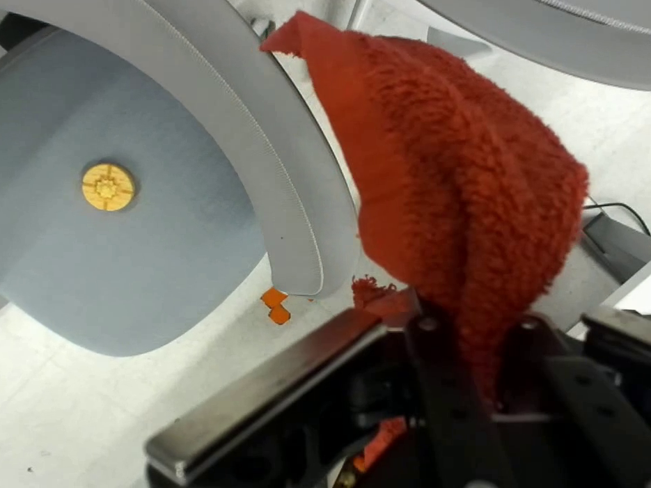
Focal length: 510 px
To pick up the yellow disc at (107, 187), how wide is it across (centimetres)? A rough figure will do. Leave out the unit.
8
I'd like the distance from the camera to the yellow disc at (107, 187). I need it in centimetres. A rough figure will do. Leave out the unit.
76
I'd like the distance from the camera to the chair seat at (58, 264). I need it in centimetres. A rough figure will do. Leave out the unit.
81
